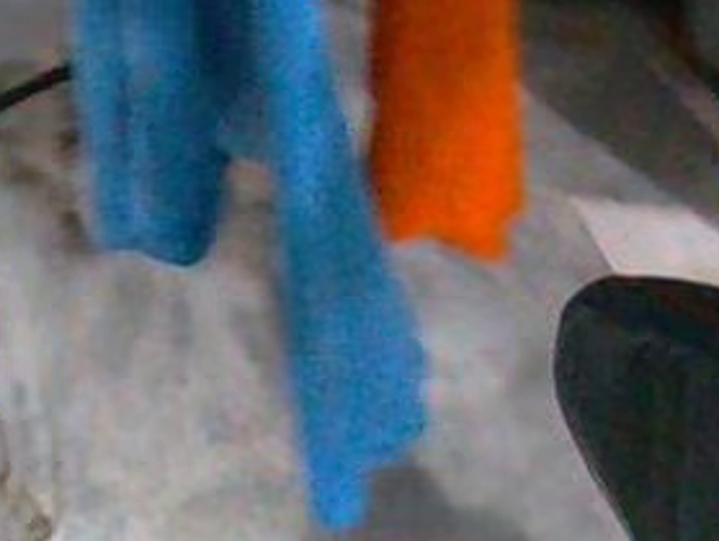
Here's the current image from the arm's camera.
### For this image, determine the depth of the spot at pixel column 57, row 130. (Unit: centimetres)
It's about 99.4 cm away.

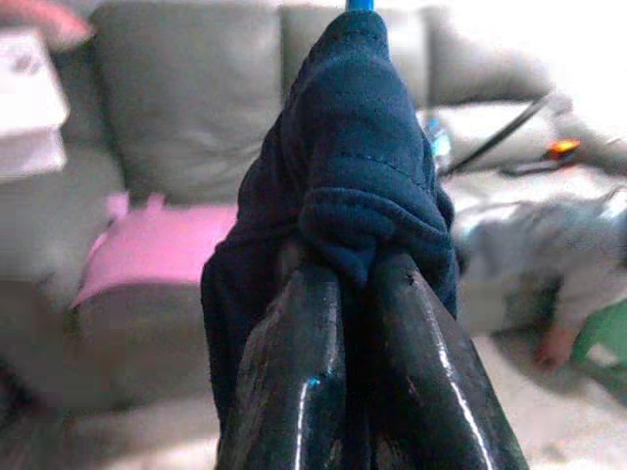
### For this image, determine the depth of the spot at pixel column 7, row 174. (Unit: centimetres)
It's about 89.2 cm away.

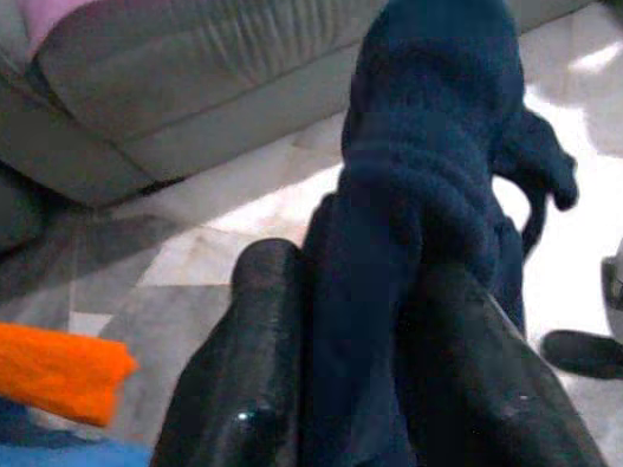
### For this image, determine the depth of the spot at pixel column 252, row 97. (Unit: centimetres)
It's about 86.6 cm away.

